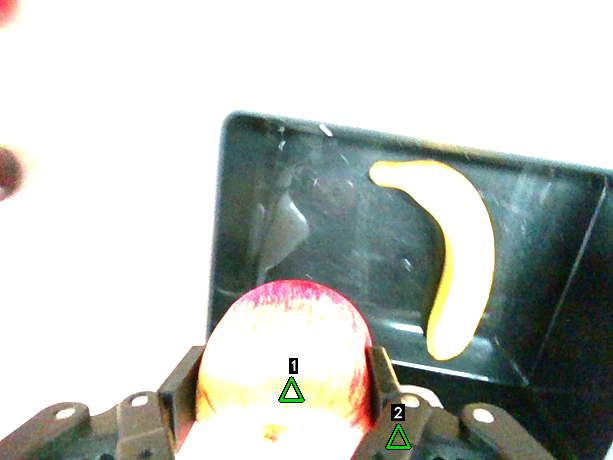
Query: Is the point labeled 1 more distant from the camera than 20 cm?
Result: no
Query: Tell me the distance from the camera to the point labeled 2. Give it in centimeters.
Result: 9.0 cm
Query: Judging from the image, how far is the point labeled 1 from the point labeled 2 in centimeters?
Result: 3.7 cm
